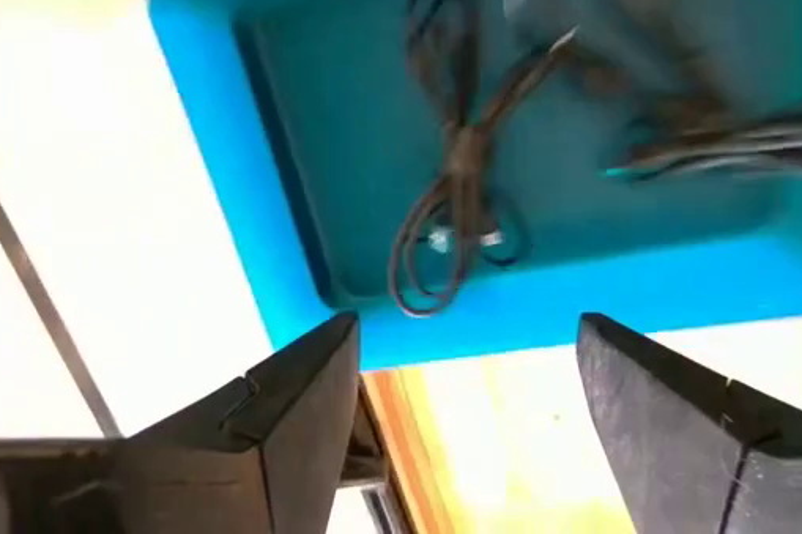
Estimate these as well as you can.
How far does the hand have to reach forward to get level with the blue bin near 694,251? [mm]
Still 130 mm.
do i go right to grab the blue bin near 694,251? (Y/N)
Y
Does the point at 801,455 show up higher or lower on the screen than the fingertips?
In the picture, the point at 801,455 appears lower than the fingertips.
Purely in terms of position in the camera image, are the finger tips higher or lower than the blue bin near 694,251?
In the camera image, the finger tips appear lower than the blue bin near 694,251.
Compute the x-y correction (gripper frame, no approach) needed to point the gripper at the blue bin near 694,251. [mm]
It's 112 mm right and 25 mm down in the gripper's frame.
